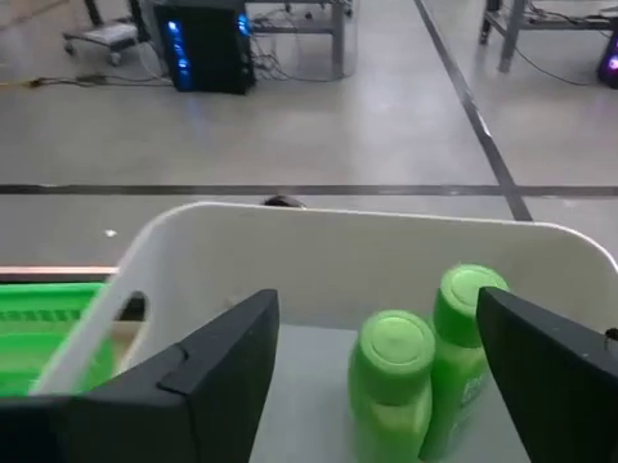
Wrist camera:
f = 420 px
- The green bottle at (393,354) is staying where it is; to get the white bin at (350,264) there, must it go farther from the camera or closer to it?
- Closer
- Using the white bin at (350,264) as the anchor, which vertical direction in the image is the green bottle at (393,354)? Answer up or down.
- Down
